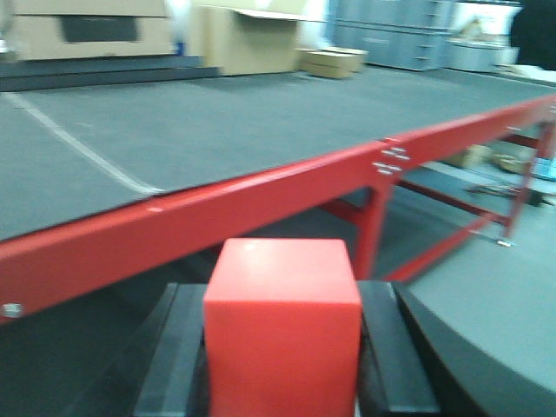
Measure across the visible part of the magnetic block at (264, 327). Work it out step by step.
Actual span ≈ 3.4 cm
Edges: (204, 327), (360, 327)
Apparent span = 360 - 204 = 156 px
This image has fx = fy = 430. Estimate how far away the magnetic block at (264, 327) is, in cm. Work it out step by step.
Distance = focal length * actual span / apparent span = 430 * 3.4 / 156 = 9.4 cm
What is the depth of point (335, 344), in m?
0.093
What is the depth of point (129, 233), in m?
0.637
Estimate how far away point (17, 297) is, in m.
0.552
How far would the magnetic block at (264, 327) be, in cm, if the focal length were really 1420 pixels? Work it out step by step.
Distance = focal length * actual span / apparent span = 1420 * 3.4 / 156 = 30.9 cm
